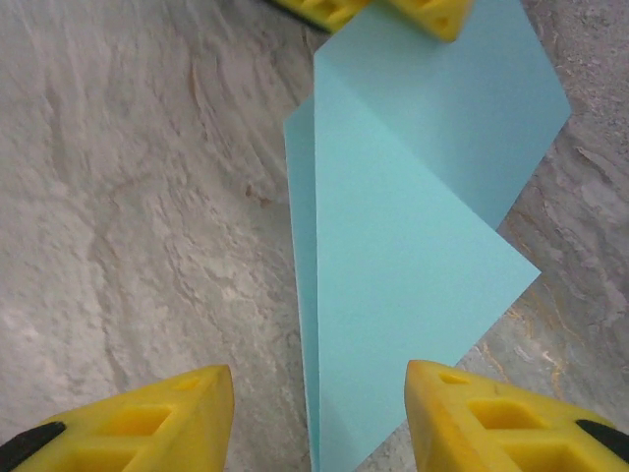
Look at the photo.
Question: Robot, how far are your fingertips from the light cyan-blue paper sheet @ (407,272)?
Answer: 0.045m

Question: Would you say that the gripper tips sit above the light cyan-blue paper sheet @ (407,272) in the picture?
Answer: no

